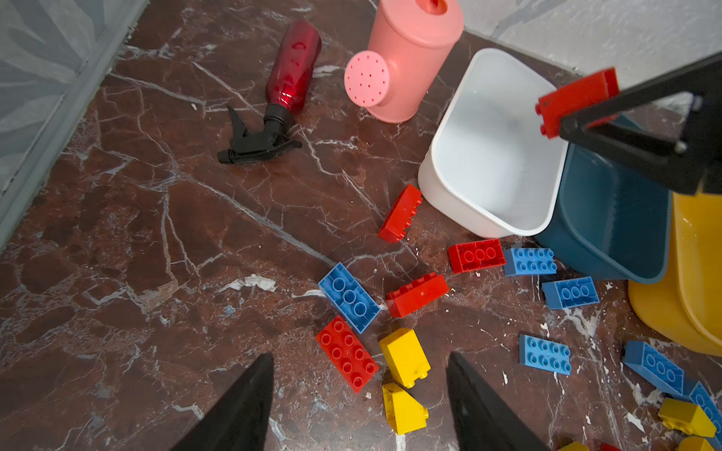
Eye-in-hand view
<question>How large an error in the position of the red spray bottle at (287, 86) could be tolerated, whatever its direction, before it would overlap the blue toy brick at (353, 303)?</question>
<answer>13cm.</answer>
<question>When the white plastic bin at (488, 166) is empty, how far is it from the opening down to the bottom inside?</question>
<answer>6cm.</answer>
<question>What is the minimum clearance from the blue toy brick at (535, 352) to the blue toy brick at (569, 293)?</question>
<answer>4cm.</answer>
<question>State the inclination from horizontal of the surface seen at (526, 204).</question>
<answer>83 degrees.</answer>
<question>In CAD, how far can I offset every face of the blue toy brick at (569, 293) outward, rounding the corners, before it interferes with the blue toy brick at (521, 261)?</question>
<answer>1cm.</answer>
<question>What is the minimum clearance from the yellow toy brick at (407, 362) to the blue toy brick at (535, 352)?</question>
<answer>13cm.</answer>
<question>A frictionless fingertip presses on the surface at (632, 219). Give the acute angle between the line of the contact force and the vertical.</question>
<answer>84 degrees.</answer>
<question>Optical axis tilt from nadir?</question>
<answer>22 degrees.</answer>
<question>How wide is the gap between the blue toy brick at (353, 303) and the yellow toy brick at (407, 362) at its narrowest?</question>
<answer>2cm.</answer>
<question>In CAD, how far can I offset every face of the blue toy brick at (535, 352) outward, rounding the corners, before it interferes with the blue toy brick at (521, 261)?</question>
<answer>7cm.</answer>
